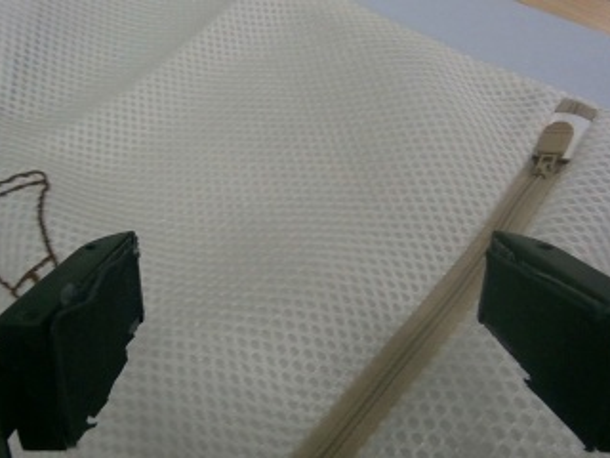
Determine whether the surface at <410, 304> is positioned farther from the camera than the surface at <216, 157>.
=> No
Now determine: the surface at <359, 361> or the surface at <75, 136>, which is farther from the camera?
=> The surface at <75, 136>
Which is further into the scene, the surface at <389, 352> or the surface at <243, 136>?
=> The surface at <243, 136>
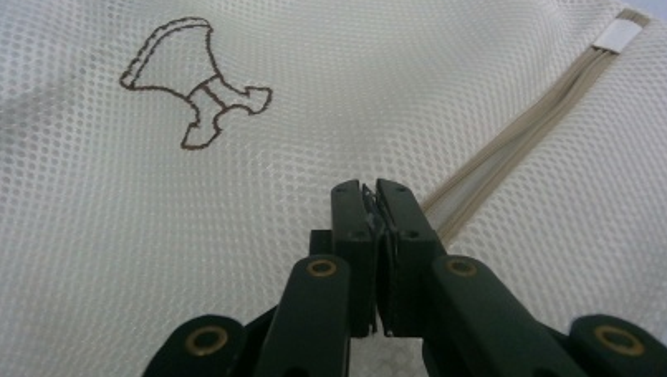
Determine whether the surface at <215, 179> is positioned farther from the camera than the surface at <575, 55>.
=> No
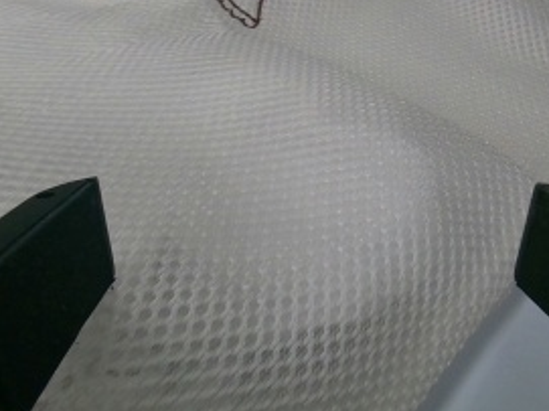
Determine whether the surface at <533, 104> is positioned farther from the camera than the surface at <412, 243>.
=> Yes
